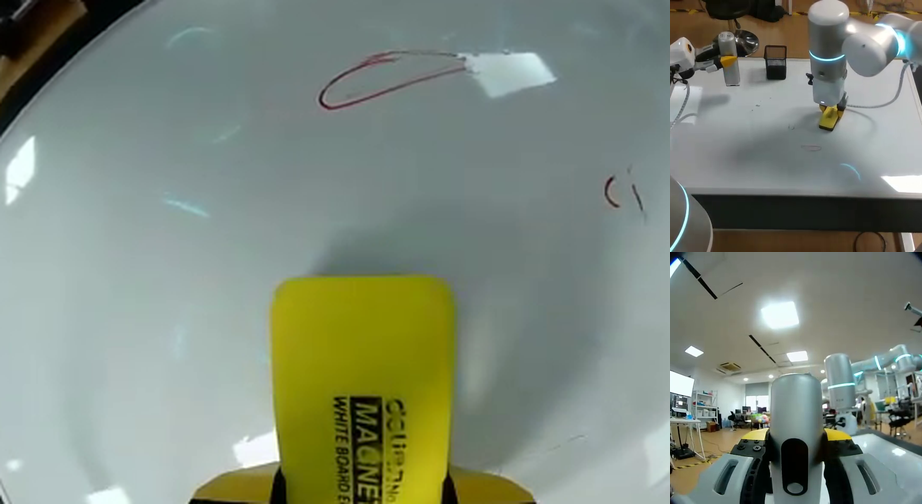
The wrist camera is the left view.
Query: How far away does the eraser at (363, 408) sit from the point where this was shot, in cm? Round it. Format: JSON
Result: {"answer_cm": 9}
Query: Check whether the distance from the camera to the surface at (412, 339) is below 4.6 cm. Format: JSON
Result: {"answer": false}
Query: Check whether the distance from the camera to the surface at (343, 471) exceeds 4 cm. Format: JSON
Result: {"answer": true}
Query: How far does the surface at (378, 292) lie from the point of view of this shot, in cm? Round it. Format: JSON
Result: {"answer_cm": 9}
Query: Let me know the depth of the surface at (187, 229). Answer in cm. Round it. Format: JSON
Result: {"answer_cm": 14}
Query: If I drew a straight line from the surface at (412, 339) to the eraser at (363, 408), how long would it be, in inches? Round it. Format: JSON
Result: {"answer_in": 1}
